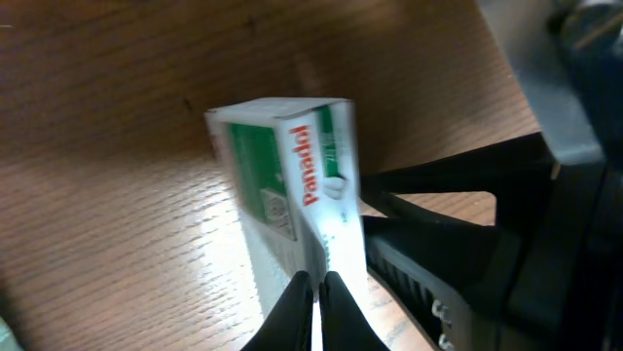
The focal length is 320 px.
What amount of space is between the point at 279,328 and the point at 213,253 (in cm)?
8.6

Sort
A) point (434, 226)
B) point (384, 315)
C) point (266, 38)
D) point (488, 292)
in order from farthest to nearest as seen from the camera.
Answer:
point (384, 315), point (266, 38), point (434, 226), point (488, 292)

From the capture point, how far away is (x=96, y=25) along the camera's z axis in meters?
0.10

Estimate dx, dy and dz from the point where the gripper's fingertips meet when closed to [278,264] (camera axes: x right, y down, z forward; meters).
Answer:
(-0.012, -0.002, 0.018)

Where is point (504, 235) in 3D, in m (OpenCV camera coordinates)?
(0.047, 0.015, 0.077)

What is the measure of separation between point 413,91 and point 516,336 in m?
0.11

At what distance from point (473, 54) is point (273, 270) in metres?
0.14

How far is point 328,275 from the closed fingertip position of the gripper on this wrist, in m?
0.01

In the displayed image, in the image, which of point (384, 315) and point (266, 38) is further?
point (384, 315)

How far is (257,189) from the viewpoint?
10.6 centimetres

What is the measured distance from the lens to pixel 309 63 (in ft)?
0.42

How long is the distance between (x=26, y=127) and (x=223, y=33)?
0.07 metres

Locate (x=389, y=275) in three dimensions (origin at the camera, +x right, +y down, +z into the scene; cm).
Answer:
(2.9, 3.9, 12.3)

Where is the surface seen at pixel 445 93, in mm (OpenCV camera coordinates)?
(63, -40, 152)

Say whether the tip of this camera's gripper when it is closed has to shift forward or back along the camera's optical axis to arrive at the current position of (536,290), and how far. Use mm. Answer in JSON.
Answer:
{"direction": "back", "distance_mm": 30}

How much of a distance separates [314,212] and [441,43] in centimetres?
10.6

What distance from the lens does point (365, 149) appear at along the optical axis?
148 mm

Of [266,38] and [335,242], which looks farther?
[266,38]

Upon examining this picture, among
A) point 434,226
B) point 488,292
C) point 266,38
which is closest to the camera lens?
point 488,292

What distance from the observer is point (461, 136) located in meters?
0.16

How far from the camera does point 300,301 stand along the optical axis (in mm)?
74

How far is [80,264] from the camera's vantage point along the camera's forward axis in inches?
4.85

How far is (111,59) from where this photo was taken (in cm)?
10.8

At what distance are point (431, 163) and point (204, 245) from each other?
0.10m

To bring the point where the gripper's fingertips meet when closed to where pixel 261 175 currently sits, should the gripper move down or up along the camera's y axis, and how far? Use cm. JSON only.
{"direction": "up", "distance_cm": 3.4}

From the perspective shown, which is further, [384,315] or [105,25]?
[384,315]

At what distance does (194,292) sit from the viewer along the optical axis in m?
0.14
